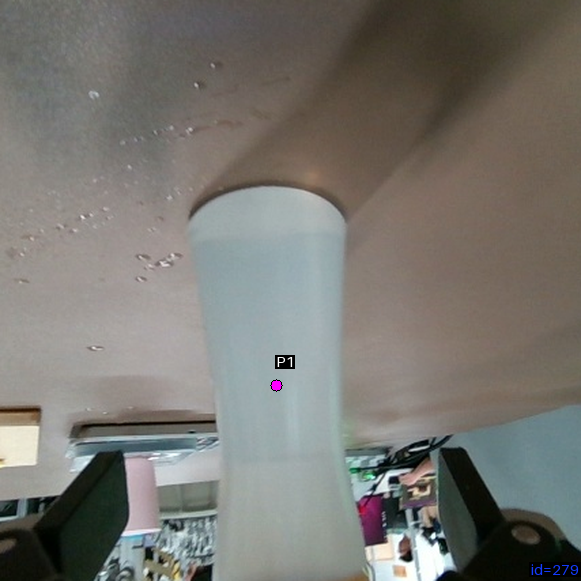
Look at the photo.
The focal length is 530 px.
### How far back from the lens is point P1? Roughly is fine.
roughly 21 centimeters

